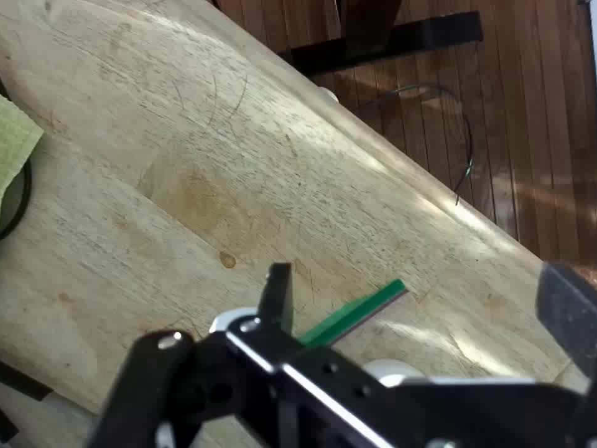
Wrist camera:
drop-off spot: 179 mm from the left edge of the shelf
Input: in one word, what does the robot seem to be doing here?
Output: reaching
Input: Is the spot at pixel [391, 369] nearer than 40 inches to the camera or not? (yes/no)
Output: Yes
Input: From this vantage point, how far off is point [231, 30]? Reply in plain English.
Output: Point [231, 30] is at a depth of 16.0 inches.
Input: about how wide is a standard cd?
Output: a standard cd is about 12 cm across.
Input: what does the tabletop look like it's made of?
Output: light-colored wood
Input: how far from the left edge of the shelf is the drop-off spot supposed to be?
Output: it's supposed to be 179 mm from the left edge of the shelf.
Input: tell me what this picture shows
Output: a black gripper hovers over a worn wooden table with a green object and some whitish items near it, and a wood floor is visible past the table's edge.
